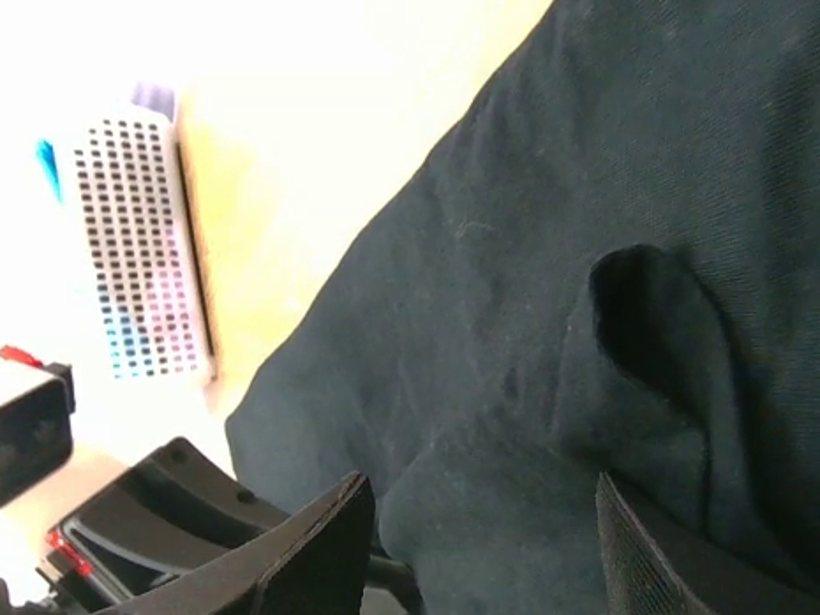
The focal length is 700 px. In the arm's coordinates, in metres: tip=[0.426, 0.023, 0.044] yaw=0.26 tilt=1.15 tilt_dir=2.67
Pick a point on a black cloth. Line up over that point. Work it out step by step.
Black cloth: pixel (819, 152)
Spot straight below the gripper: (542, 473)
Error right in the image ≈ 0.064 m
Error up in the image ≈ 0.062 m
Image right, in the arm's axes = (cos(yaw), sin(yaw)) = (cos(0.26), sin(0.26)) = (0.966, 0.257)
Image up, in the arm's axes = (-sin(yaw), cos(yaw)) = (-0.257, 0.966)
Move = error right · image right + error up · image up = 0.064 · (0.966, 0.257) + 0.062 · (-0.257, 0.966) = (0.046, 0.076) m
Target = tip + move = (0.426, 0.023) + (0.046, 0.076) = (0.472, 0.099) m
Distance to move = √(0.046² + 0.076²) = 0.089 m
Lined up before the move (within 0.02 m)? 0.089 ≥ 0.02, so no
